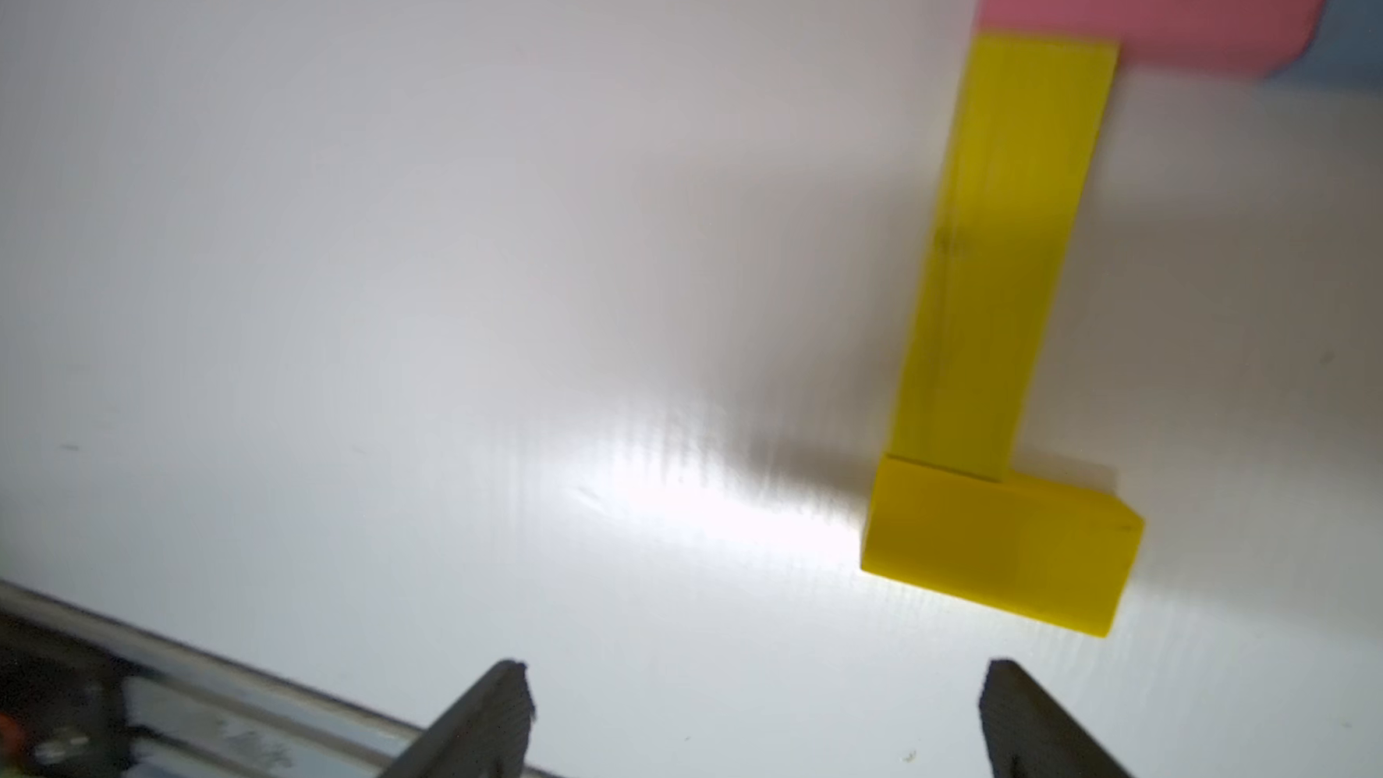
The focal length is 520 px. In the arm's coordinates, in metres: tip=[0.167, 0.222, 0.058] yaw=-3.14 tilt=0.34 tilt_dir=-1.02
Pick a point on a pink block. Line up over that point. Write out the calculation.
Pink block: pixel (1216, 5)
Going straight down, the gripper lands at: (783, 558)
Gap right in the image ≈ 0.082 m
Gap up in the image ≈ 0.120 m
Image right, in the arm's axes = (cos(yaw), sin(yaw)) = (cos(-3.14), sin(-3.14)) = (-1.000, -0.002)
Image up, in the arm's axes = (-sin(yaw), cos(yaw)) = (0.002, -1.000)
Move = gap right * image right + gap up * image up = 0.082 * (-1.000, -0.002) + 0.120 * (0.002, -1.000) = (-0.082, -0.120) m
Goal = tip + move = (0.167, 0.222) + (-0.082, -0.120) = (0.085, 0.102) m
Length of the move = sqrt((-0.082)^2 + (-0.120)^2) = 0.145 m
Lined up already (within 0.02 m)? 0.145 >= 0.02, so no
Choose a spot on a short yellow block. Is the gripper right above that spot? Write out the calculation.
Short yellow block: pixel (1029, 545)
Going straight down, the gripper lands at: (783, 558)
Gap right in the image ≈ 0.059 m
Gap up in the image ≈ 0.015 m
Image right, in the arm's axes = (cos(yaw), sin(yaw)) = (cos(-3.14), sin(-3.14)) = (-1.000, -0.002)
Image up, in the arm's axes = (-sin(yaw), cos(yaw)) = (0.002, -1.000)
Move = gap right * image right + gap up * image up = 0.059 * (-1.000, -0.002) + 0.015 * (0.002, -1.000) = (-0.059, -0.015) m
Goal = tip + move = (0.167, 0.222) + (-0.059, -0.015) = (0.108, 0.207) m
Length of the move = sqrt((-0.059)^2 + (-0.015)^2) = 0.061 m
Lined up (within 0.02 m)? 0.061 >= 0.02, so no
